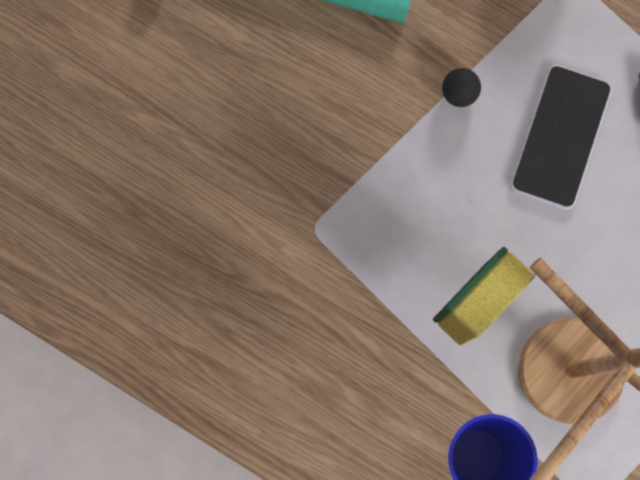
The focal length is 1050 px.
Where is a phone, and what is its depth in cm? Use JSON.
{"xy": [561, 137], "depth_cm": 107.0}
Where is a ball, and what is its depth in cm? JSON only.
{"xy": [461, 87], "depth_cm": 104.8}
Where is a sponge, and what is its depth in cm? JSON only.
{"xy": [484, 297], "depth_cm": 86.7}
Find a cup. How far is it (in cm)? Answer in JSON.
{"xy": [492, 450], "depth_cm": 86.1}
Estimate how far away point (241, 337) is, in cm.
104.6
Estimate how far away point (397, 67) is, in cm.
109.3
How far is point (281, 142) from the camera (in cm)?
107.9
